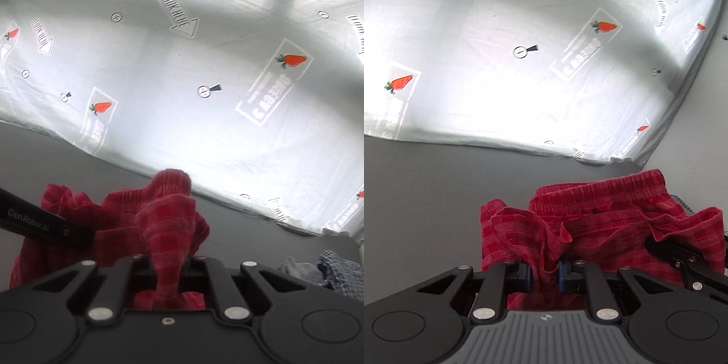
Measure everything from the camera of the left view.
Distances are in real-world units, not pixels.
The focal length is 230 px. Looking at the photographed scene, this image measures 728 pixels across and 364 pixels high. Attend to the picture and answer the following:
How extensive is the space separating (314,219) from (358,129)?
1.071 ft

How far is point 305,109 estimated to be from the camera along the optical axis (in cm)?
49.7

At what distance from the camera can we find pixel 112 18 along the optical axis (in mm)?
466

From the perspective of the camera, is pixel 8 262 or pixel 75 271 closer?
pixel 75 271

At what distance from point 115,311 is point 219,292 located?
3.2cm

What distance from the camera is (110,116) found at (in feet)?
1.907

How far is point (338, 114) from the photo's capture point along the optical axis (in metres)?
0.492

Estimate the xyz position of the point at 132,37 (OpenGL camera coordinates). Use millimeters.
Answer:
(-117, 358, -482)

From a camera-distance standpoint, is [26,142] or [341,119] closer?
[341,119]

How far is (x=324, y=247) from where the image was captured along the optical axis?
0.635m

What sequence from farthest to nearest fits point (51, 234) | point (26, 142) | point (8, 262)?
point (26, 142), point (8, 262), point (51, 234)

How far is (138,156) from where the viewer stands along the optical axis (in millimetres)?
642

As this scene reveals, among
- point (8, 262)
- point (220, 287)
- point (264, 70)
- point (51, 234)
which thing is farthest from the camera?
point (264, 70)

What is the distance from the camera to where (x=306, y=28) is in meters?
0.412

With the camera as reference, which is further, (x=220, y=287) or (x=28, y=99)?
(x=28, y=99)

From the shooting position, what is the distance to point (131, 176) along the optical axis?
637 mm

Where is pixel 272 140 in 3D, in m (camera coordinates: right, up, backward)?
(0.230, 0.104, -0.551)

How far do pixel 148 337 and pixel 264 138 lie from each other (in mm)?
569

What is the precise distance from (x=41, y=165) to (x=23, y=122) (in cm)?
28.4

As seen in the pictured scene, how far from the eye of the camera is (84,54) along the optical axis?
20.20 inches

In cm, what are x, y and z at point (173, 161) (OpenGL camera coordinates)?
(-2.4, 5.4, -62.8)

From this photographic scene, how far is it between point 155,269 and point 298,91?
0.542 meters

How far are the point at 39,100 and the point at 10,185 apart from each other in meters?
0.340
